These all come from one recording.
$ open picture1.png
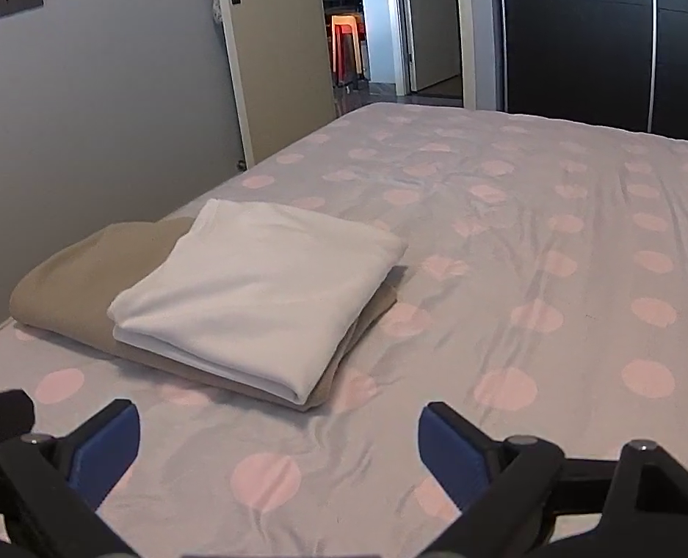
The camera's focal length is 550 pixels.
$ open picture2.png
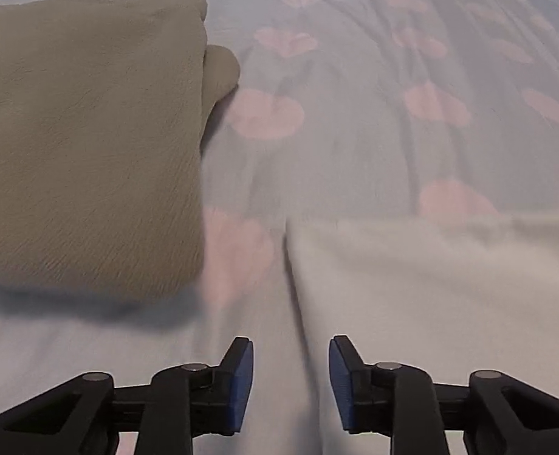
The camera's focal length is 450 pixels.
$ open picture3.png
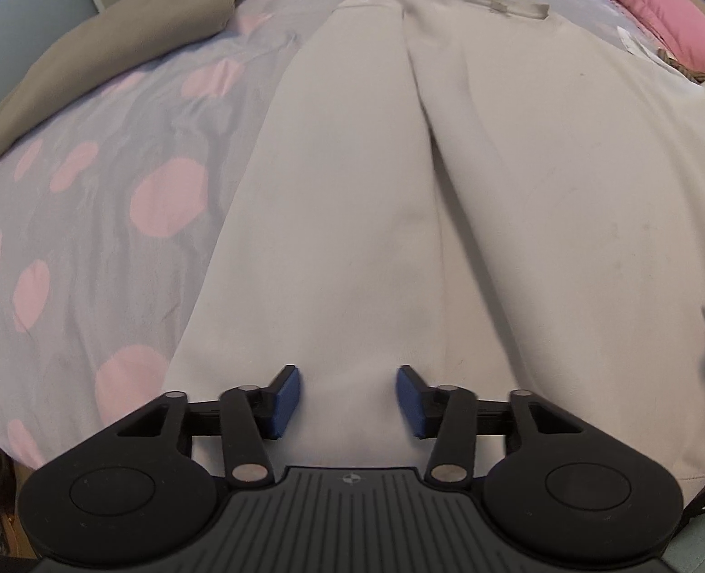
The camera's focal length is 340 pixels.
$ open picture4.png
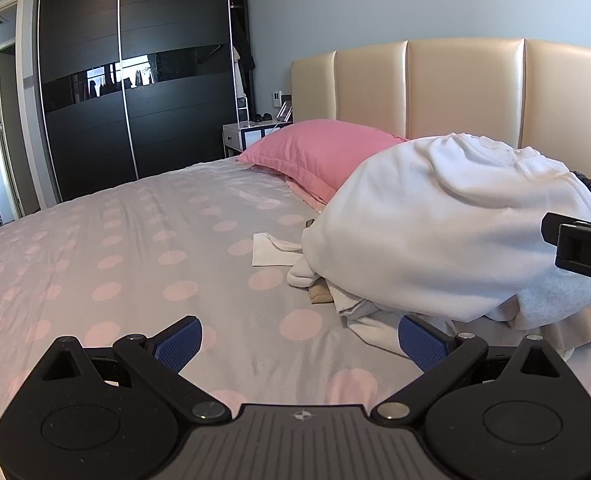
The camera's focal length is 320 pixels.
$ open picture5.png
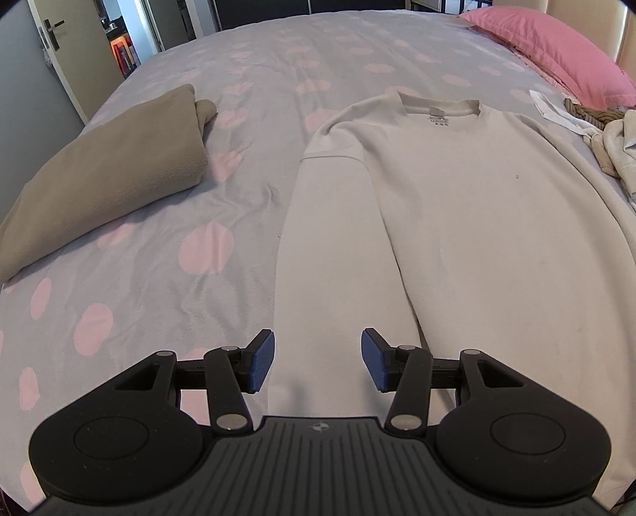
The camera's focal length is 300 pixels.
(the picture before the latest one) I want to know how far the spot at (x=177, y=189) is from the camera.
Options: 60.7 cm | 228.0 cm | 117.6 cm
117.6 cm

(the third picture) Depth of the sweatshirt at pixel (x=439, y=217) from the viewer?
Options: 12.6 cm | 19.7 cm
19.7 cm

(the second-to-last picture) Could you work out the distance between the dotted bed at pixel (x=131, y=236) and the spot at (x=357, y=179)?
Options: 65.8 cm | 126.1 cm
65.8 cm

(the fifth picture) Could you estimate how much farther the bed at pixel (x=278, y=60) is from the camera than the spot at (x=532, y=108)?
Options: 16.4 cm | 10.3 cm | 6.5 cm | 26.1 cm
16.4 cm

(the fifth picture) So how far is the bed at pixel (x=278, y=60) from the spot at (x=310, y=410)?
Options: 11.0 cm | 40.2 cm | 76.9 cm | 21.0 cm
76.9 cm

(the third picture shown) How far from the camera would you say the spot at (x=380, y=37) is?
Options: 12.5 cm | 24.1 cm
24.1 cm

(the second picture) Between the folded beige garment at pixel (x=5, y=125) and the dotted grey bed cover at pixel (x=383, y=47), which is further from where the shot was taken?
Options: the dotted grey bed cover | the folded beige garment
the dotted grey bed cover

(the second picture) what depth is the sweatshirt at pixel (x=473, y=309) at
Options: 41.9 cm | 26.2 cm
26.2 cm

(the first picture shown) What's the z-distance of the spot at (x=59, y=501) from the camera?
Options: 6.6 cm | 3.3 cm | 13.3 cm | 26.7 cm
6.6 cm

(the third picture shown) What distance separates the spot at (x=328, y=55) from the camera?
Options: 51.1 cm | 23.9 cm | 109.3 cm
23.9 cm

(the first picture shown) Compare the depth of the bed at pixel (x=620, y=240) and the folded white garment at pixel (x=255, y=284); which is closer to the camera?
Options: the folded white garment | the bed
the folded white garment

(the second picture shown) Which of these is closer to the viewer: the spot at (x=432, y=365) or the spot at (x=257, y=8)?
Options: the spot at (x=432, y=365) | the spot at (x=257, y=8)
the spot at (x=432, y=365)

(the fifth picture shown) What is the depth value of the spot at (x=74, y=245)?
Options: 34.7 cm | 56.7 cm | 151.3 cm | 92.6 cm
34.7 cm

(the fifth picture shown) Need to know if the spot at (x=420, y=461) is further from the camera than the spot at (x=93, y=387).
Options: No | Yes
No

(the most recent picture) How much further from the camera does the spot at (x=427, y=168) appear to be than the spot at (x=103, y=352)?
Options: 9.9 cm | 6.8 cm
9.9 cm

